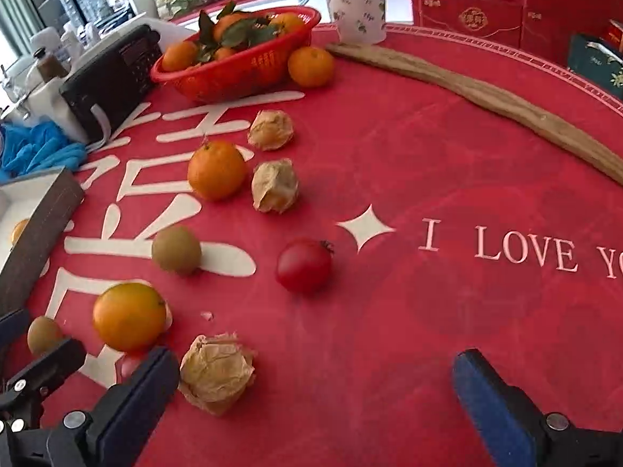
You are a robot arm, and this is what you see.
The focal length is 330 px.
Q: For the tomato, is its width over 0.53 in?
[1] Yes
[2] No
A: 1
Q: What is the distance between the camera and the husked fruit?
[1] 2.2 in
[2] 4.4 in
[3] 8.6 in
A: 2
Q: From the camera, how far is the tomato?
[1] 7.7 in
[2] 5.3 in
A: 2
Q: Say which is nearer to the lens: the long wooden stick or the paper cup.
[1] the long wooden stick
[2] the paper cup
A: 1
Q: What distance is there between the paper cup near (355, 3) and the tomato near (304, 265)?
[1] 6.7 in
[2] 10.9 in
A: 2
